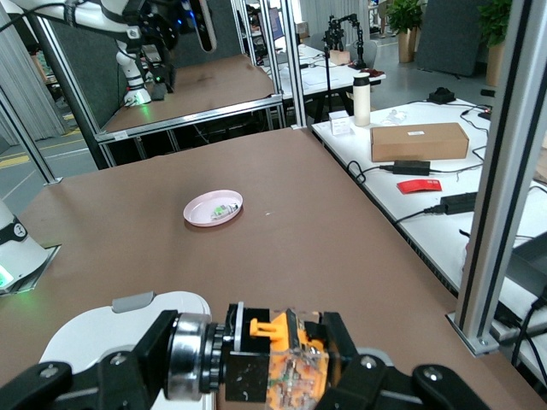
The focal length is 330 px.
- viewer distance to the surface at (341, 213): 91 cm
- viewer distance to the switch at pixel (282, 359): 13 cm
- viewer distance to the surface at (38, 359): 65 cm
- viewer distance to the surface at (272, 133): 153 cm
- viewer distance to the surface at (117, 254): 92 cm
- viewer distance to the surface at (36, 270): 91 cm
